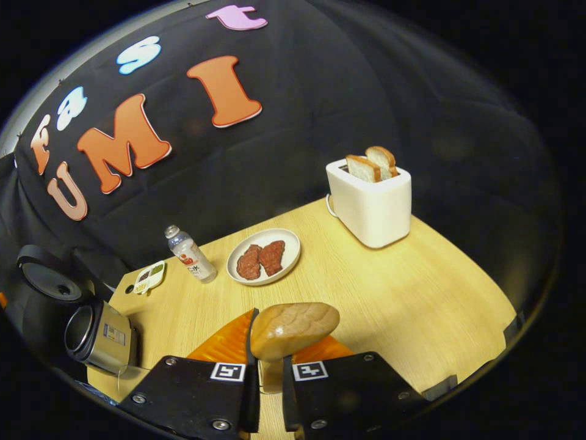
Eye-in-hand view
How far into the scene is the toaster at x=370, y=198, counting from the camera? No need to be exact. The camera is 32 centimetres from the toaster at x=370, y=198.
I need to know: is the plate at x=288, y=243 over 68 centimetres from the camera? No
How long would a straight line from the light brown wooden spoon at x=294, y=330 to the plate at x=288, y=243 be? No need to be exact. 44 centimetres or so.
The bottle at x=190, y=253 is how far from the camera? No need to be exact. Around 42 centimetres.
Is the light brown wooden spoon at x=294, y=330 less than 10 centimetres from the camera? Yes
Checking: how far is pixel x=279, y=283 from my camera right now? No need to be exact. 41 centimetres, roughly.
